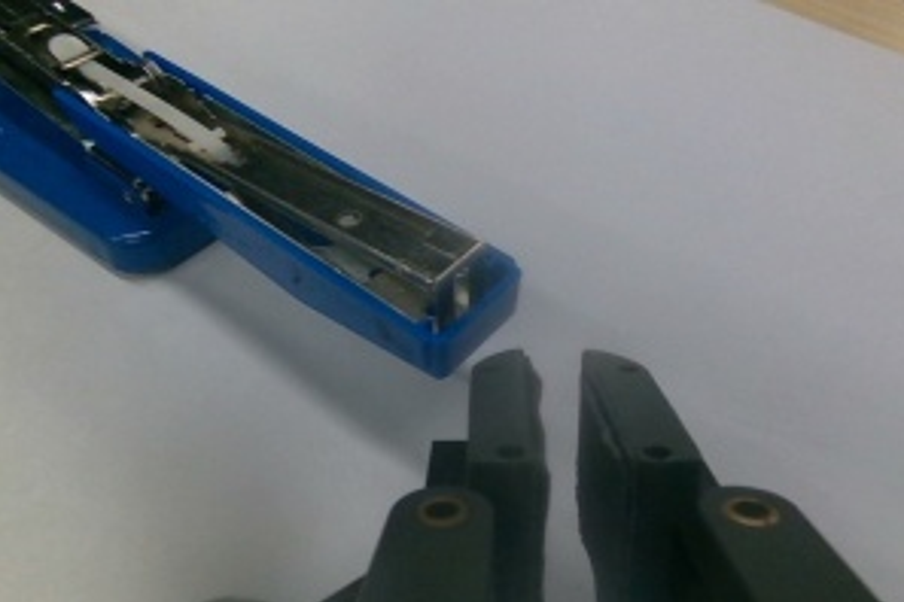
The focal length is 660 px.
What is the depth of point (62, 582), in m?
0.115
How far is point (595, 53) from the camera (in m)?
0.227
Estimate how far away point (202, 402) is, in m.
0.138
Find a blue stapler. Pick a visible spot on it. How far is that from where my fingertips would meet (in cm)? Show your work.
Where the fingertips would meet: at (547, 402), depth: about 11.2 cm
Blue stapler: at (123, 147), depth: about 14.1 cm
Forward = object depth - fingertip depth = 14.1 - 11.2 = 2.9 cm
Right of the fingertips: about -8.9 cm
Down from the fingertips: about -5.3 cm
Distance = sqrt(forward^2 + right^2 + down^2) = sqrt(2.9^2 + (-8.9)^2 + (-5.3)^2) = 10.8 cm
